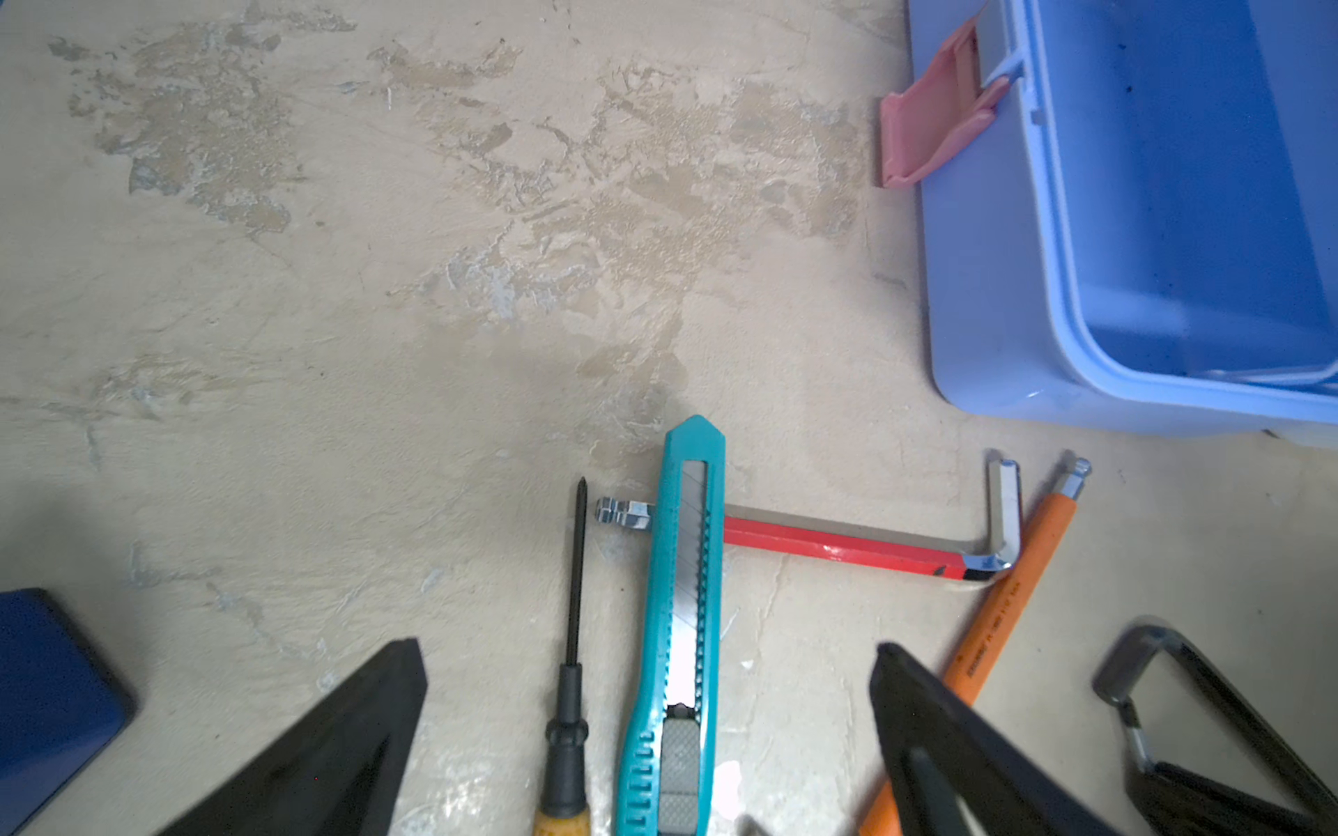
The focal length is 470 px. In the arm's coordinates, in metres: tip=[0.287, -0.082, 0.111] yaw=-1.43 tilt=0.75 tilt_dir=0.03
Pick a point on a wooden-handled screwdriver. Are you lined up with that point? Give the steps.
Wooden-handled screwdriver: pixel (568, 756)
Spot straight below the gripper: (614, 612)
Gap right in the picture ≈ -0.016 m
Gap up in the picture ≈ -0.042 m
Picture right, in the arm's axes = (cos(yaw), sin(yaw)) = (cos(-1.43), sin(-1.43)) = (0.140, -0.990)
Picture up, in the arm's axes = (-sin(yaw), cos(yaw)) = (0.990, 0.140)
Move = gap right * picture right + gap up * picture up = -0.016 * (0.140, -0.990) + (-0.042) * (0.990, 0.140) = (-0.044, 0.010) m
Goal = tip + move = (0.287, -0.082) + (-0.044, 0.010) = (0.243, -0.072) m
Distance to move = sqrt((-0.044)^2 + 0.010^2) = 0.045 m
Lined up (within 0.02 m)? 0.045 >= 0.02, so no
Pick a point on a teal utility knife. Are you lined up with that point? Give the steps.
Teal utility knife: pixel (666, 770)
Spot straight below the gripper: (614, 612)
Gap right in the picture ≈ 0.018 m
Gap up in the picture ≈ -0.047 m
Picture right, in the arm's axes = (cos(yaw), sin(yaw)) = (cos(-1.43), sin(-1.43)) = (0.140, -0.990)
Picture up, in the arm's axes = (-sin(yaw), cos(yaw)) = (0.990, 0.140)
Move = gap right * picture right + gap up * picture up = 0.018 * (0.140, -0.990) + (-0.047) * (0.990, 0.140) = (-0.044, -0.024) m
Goal = tip + move = (0.287, -0.082) + (-0.044, -0.024) = (0.243, -0.106) m
Distance to move = sqrt((-0.044)^2 + (-0.024)^2) = 0.050 m
Lined up (within 0.02 m)? 0.050 >= 0.02, so no
